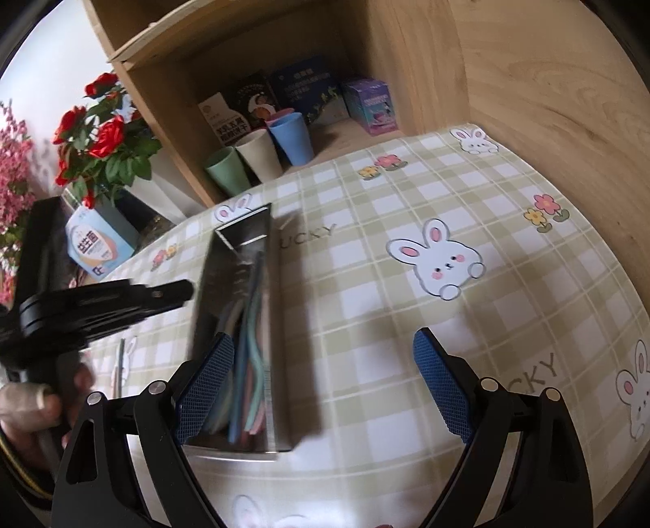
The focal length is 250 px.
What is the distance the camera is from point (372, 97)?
414 millimetres

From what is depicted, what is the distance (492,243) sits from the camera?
0.213 m

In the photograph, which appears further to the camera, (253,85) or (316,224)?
(253,85)

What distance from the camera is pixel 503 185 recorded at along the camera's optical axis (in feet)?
0.826

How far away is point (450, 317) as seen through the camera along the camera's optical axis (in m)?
0.188

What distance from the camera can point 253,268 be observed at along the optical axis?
30.1cm

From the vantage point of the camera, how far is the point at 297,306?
248mm

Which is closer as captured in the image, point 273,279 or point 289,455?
point 289,455

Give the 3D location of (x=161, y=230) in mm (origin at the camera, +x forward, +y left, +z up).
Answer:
(593, 444, 108)

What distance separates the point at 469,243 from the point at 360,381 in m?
0.171

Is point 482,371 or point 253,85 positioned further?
point 253,85

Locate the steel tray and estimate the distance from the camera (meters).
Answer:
[239,243], 0.349 meters

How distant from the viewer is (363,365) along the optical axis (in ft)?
0.619

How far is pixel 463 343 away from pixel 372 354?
7.6cm

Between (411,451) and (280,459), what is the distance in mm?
102

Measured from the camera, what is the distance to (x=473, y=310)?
0.598 ft

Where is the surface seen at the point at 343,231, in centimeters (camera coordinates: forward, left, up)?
(29.3, -2.7, 4.5)

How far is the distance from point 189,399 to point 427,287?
0.203 meters
